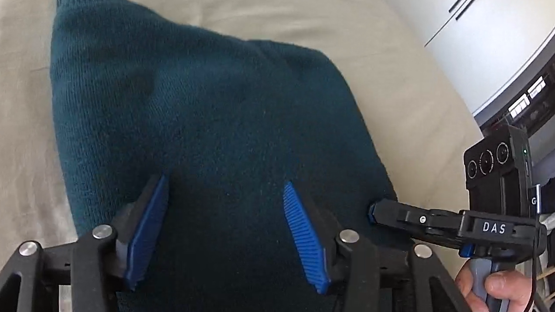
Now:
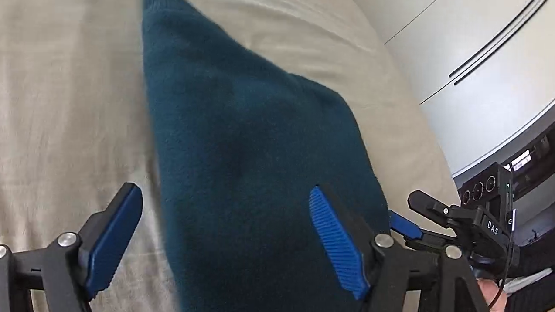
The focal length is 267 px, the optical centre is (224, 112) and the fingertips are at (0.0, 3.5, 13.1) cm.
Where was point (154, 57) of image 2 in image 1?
[54, 69]
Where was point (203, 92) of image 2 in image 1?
[106, 100]
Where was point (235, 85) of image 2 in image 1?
[160, 76]
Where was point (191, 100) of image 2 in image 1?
[88, 115]
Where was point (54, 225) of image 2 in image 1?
out of view
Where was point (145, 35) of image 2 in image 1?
[51, 43]
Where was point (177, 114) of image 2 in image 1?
[73, 136]
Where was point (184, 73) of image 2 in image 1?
[82, 82]
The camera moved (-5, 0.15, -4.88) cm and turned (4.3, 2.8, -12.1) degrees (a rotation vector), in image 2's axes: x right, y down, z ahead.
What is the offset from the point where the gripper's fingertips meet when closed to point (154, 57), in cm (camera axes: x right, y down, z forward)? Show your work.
Same point in image 1: (54, 69)
Lens distortion: too large to triangulate
Depth by eye ≈ 19.2 cm
Right of the camera ≈ -5.2 cm
Down from the camera ≈ -4.1 cm
From the fingertips = (right, down, depth) − fingertips = (-5.2, -4.1, 19.2) − (0.0, 3.5, 13.1) = (-5.2, -7.6, 6.1) cm
Between the fingers? no
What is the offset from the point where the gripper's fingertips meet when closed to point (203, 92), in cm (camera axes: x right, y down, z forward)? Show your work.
Same point in image 1: (106, 100)
Lens distortion: small
With the camera's turn undone = (106, 100) rotated by (-4.3, -2.8, 12.1) degrees = (94, 94)
Disparity in x = 94 − 203 = -109 px
Pixels from centre = 94 − 224 = -130 px
Depth = (focal length × move right − pixels from centre × move ahead) / disparity = (267 × (-5) − (-130) × (-4.88)) / (-109) = (-1335 − 634.4) / (-109) = -1969.4 / (-109) = 18.1 cm
Right of the camera = (x − centre x) × depth / focal length = (203 − 224) × 18.1 / 267 = -1.4 cm
Down from the camera = (y − centre y) × depth / focal length = (92 − 112) × 18.1 / 267 = -1.4 cm
From the fingertips = (right, down, depth) − fingertips = (-1.4, -1.4, 18.1) − (0.0, 3.5, 13.1) = (-1.4, -4.9, 5.0) cm
Between the fingers? no
